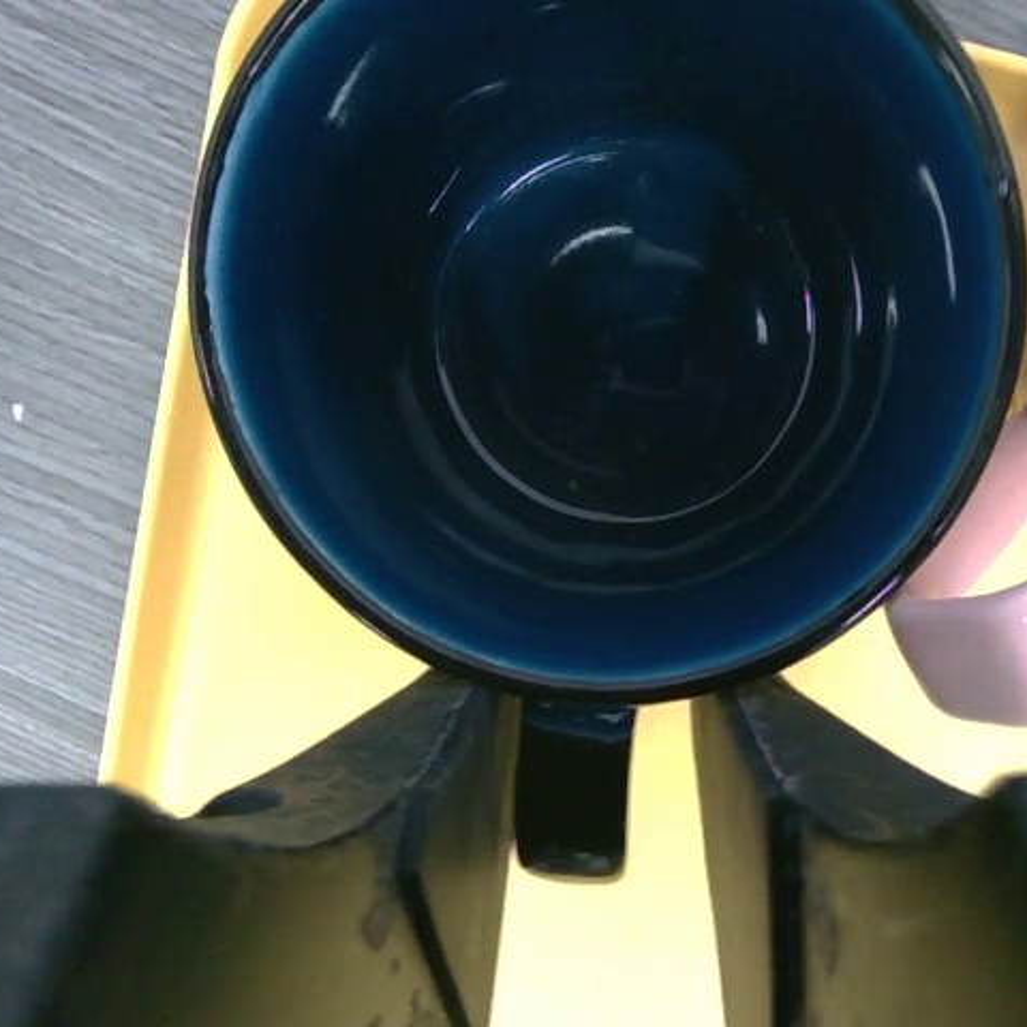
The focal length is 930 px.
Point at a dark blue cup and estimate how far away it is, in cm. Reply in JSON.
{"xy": [606, 244], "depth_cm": 14.6}
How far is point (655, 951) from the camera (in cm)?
20.3
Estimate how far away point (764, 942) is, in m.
0.080
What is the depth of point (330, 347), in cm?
12.2
